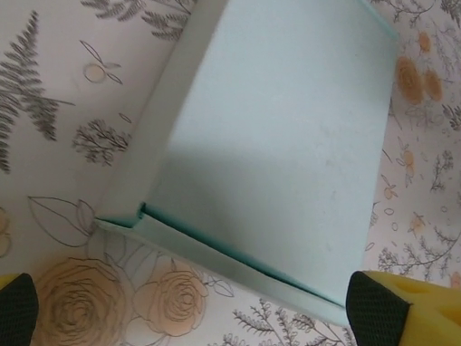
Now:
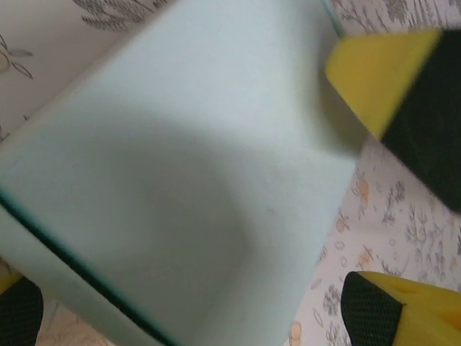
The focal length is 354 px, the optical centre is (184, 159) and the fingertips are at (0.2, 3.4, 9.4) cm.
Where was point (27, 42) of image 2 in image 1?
[115, 56]
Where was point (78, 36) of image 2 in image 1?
[150, 47]
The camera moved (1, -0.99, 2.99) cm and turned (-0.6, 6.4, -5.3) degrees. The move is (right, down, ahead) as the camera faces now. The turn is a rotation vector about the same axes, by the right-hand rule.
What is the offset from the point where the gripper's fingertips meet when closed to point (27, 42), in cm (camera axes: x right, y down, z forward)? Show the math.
Match in image 1: (115, 56)
Lens distortion: small
Without the rotation = (115, 56) rotated by (0.6, -6.4, 5.3) degrees = (83, 41)
Disparity in x = 83 - 27 = 56 px
Pixels from centre = 83 - 184 = -101 px
Depth = (focal length * move right - pixels from centre * move ahead) / disparity = (354 * 1 - (-101) * 2.99) / 56 = (354 - (-301.99)) / 56 = 655.99 / 56 = 11.7 cm
Right of the camera = (x - centre x) * depth / focal length = (27 - 184) * 11.7 / 354 = -5.2 cm
Down from the camera = (y - centre y) * depth / focal length = (42 - 159) * 11.7 / 354 = -3.9 cm
From the fingertips = (right, down, depth) - fingertips = (-5.2, -3.9, 11.7) - (0.2, 3.4, 9.4) = (-5.4, -7.3, 2.3) cm
Between the fingers? no
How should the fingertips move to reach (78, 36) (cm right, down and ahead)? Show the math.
Match in image 1: (150, 47)
Lens distortion: small
Without the rotation = (150, 47) rotated by (0.6, -6.4, 5.3) degrees = (120, 37)
Disparity in x = 120 - 78 = 42 px
Pixels from centre = 120 - 184 = -64 px
Depth = (focal length * move right - pixels from centre * move ahead) / disparity = (354 * 1 - (-64) * 2.99) / 42 = (354 - (-191.36)) / 42 = 545.36 / 42 = 13.0 cm
Right of the camera = (x - centre x) * depth / focal length = (78 - 184) * 13.0 / 354 = -3.9 cm
Down from the camera = (y - centre y) * depth / focal length = (36 - 159) * 13.0 / 354 = -4.5 cm
From the fingertips = (right, down, depth) - fingertips = (-3.9, -4.5, 13.0) - (0.2, 3.4, 9.4) = (-4.1, -7.9, 3.6) cm
Between the fingers? no
